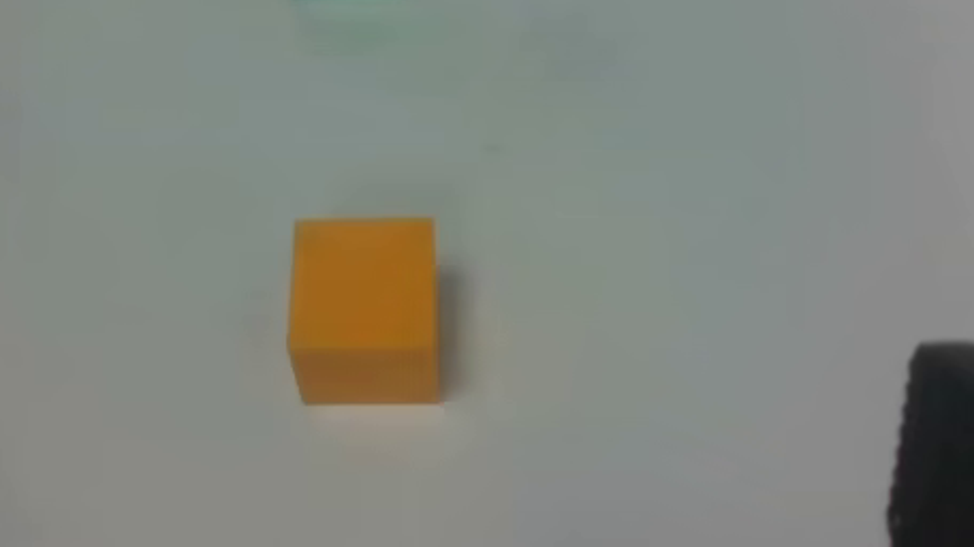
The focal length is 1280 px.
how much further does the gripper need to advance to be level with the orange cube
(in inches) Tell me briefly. Approximately 7.9 inches.
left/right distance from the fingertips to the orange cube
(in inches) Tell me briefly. Looks like 0.2 inches left.
